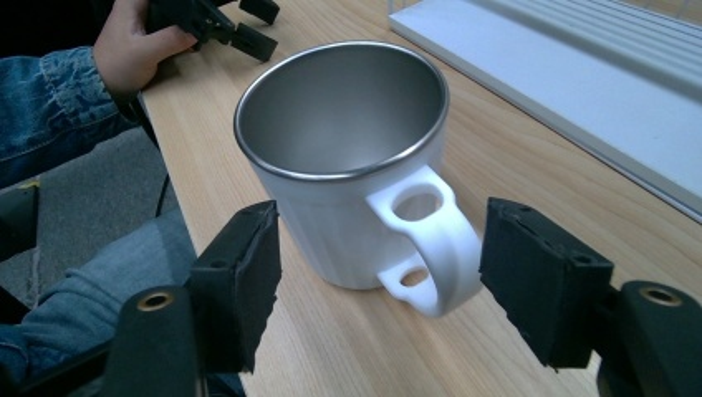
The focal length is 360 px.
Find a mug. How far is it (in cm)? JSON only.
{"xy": [340, 114], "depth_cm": 17.6}
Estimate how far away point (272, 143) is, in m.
0.16
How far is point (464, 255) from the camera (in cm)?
10.5
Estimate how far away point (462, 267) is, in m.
0.10
